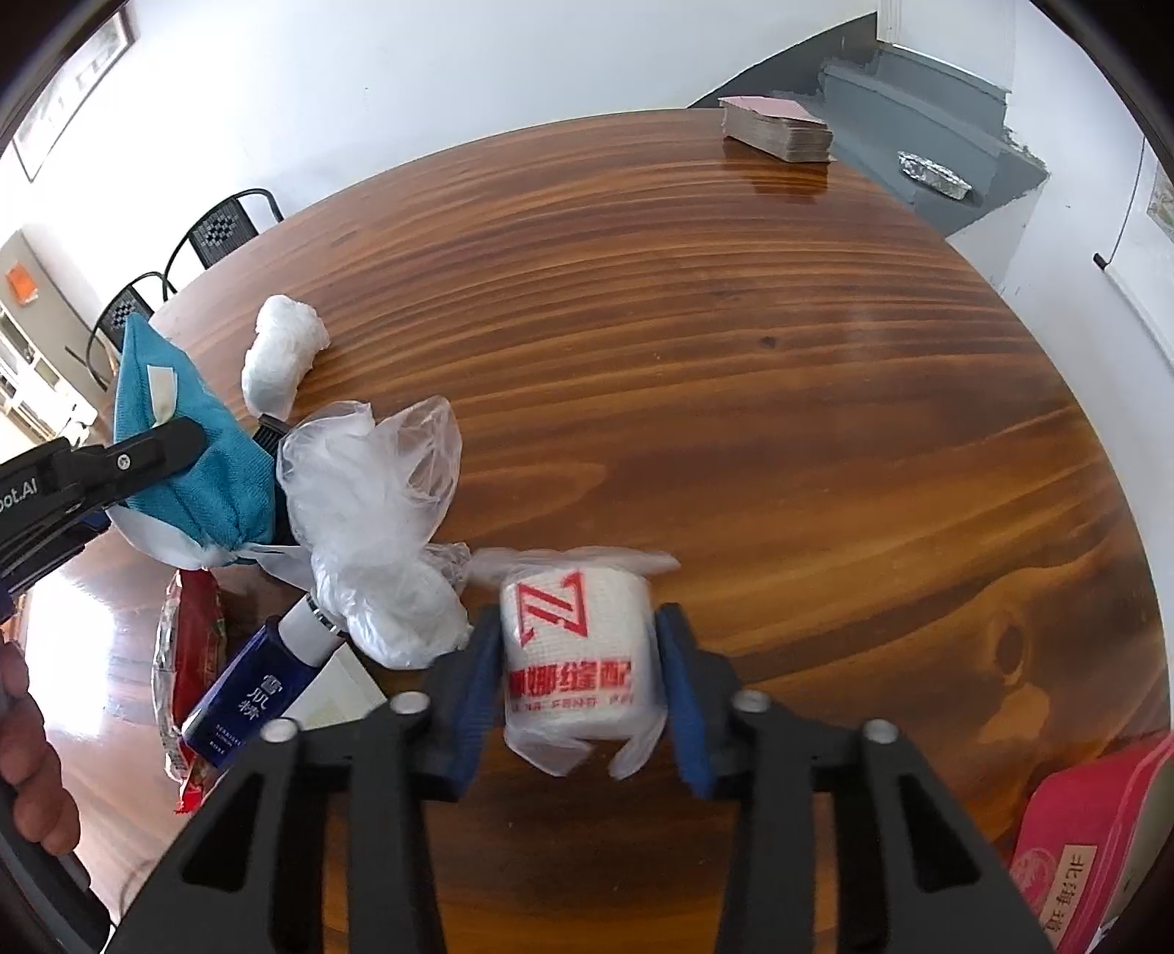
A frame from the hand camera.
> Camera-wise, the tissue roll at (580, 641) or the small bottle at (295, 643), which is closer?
the tissue roll
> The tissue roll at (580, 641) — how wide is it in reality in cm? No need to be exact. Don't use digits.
three centimetres
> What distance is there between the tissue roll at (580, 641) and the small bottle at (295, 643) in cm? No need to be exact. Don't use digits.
ten centimetres
